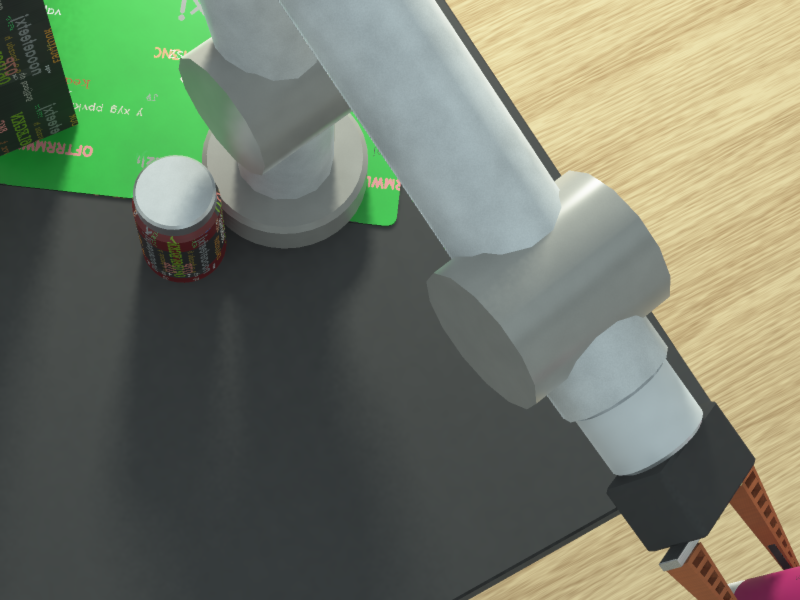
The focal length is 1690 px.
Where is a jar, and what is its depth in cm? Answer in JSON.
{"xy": [179, 218], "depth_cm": 120.5}
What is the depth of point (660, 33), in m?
2.307
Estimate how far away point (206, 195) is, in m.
1.213
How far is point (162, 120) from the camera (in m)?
1.344
